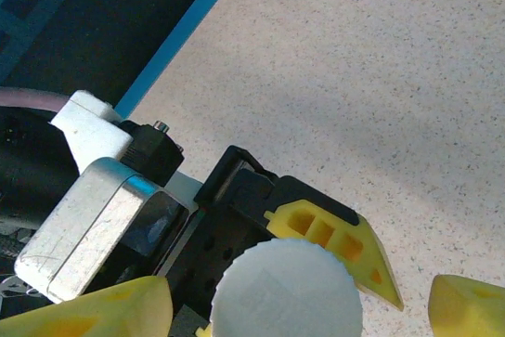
Input: How far do the fingertips need to slide left or right to match up with the white cap at (287, 313) (mm)?
Output: 3 mm left.
